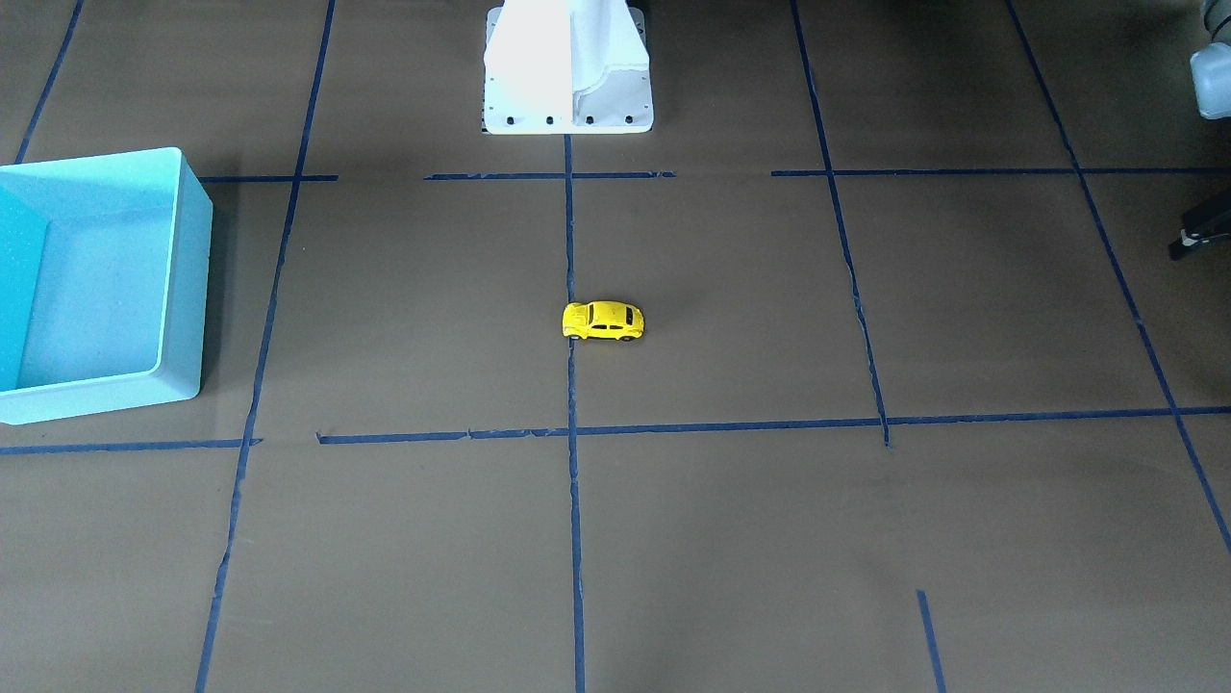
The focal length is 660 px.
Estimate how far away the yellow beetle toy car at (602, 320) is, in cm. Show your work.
Edge pixels: (561, 320), (643, 320)
Physical span: about 10.9 cm
Apparent span = 643 - 561 = 82 px
Distance from the camera = focal length * physical span / apparent span = 660 * 10.9 / 82 = 87.7 cm
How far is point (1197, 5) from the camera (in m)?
1.205
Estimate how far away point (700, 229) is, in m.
0.967
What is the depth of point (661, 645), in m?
0.735
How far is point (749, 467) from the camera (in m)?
0.822
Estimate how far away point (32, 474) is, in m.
0.780
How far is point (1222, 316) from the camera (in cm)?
94.6
